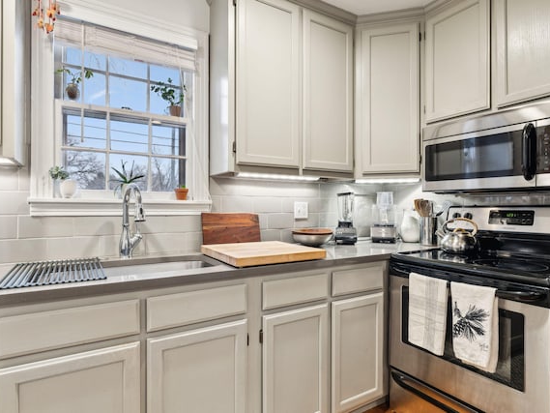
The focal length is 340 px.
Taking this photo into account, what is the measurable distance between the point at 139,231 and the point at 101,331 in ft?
2.38

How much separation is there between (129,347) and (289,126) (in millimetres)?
1410

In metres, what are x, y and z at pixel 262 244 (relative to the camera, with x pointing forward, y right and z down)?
(1.95, -0.07, 0.21)

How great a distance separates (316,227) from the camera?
2504mm

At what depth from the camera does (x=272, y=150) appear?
1.99 metres

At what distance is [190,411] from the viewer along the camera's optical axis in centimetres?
136

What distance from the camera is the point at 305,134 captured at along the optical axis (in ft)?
6.90

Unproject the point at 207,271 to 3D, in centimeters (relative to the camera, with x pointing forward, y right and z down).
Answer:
(141, -28, 27)

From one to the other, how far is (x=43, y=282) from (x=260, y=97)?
4.49 ft

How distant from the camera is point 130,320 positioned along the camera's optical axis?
1250mm

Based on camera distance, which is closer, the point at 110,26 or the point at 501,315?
the point at 501,315

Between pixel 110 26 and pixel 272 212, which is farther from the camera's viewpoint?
pixel 272 212

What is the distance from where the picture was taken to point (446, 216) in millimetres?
2303

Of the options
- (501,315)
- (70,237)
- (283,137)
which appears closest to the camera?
(501,315)

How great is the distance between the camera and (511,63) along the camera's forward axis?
5.73 ft

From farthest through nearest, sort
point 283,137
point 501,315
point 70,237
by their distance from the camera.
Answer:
1. point 283,137
2. point 70,237
3. point 501,315

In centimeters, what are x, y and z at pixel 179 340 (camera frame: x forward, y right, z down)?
(133, -37, 52)

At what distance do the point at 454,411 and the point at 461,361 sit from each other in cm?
25

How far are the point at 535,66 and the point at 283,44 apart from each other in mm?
1308

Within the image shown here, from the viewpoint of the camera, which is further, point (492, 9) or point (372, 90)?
point (372, 90)

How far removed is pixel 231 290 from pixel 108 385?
0.54 meters

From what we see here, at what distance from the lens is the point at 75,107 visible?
5.93ft

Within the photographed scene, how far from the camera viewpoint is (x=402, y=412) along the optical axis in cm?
184
